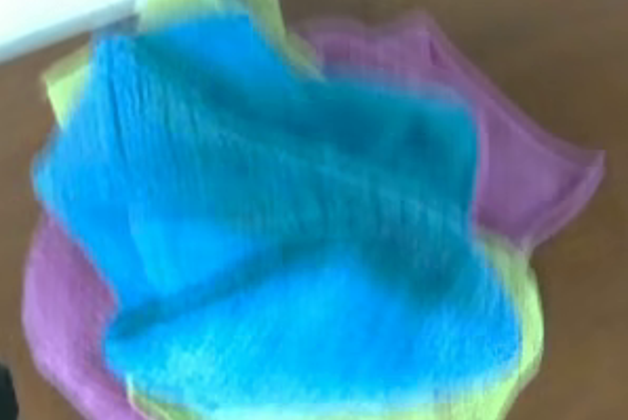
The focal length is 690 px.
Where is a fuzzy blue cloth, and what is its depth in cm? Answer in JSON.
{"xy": [253, 188], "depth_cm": 22.1}
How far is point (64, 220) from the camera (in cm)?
24.9
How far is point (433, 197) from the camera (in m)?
0.22
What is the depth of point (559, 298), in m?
0.32
